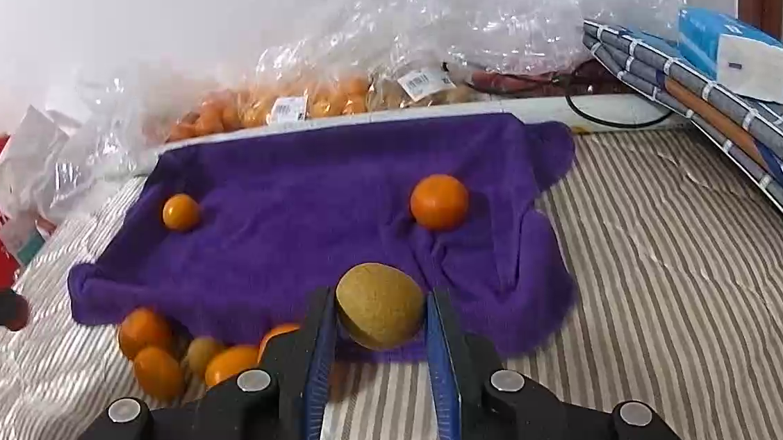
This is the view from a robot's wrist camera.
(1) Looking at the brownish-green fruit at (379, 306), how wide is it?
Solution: 0.023 metres
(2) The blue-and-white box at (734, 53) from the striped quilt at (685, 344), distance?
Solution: 0.274 metres
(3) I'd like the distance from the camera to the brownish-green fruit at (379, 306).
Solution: 0.108 metres
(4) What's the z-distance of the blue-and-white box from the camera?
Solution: 0.272 metres
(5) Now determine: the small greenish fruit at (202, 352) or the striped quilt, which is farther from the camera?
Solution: the small greenish fruit
